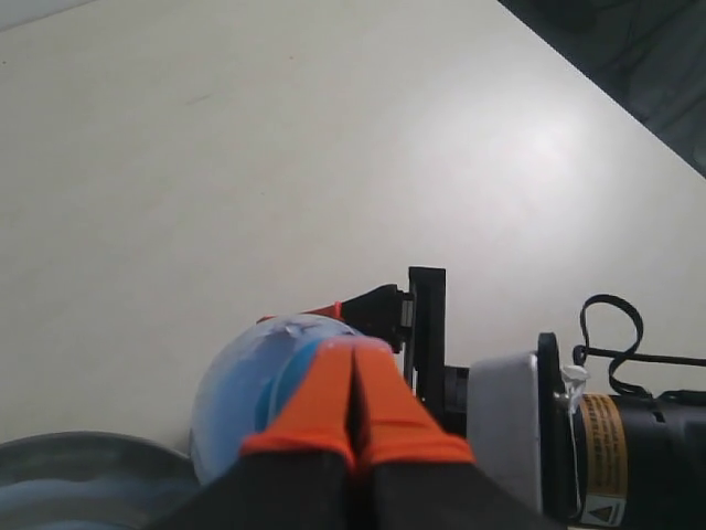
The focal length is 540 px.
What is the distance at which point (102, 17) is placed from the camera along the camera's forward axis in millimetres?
485

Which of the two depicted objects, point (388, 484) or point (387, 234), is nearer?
point (388, 484)

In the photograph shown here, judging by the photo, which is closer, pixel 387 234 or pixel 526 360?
pixel 526 360

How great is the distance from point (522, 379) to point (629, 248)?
436mm

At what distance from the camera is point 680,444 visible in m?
0.237

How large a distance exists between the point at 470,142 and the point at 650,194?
23.2 cm

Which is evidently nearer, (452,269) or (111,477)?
(111,477)

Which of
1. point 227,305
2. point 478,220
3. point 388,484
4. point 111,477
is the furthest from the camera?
point 478,220

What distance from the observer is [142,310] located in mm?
375

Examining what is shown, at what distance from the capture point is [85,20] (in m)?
0.477

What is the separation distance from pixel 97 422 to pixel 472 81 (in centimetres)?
50.0

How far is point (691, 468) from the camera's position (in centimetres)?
23.3

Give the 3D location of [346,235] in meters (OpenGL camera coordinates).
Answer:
(-0.003, 0.004, -0.460)

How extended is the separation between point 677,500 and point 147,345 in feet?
1.011

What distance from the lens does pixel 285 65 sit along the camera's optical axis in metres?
0.531

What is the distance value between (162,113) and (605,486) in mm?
407

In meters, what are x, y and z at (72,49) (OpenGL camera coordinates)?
(-0.233, 0.160, -0.459)

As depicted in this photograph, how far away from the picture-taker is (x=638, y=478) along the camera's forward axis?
0.760 feet

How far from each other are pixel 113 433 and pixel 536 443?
252 millimetres

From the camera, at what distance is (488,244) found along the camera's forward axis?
1.670ft

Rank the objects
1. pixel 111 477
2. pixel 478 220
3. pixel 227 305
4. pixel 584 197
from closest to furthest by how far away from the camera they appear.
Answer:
pixel 111 477 < pixel 227 305 < pixel 478 220 < pixel 584 197

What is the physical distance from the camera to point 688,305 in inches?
22.20

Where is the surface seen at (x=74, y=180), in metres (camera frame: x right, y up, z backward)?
(-0.204, 0.044, -0.404)
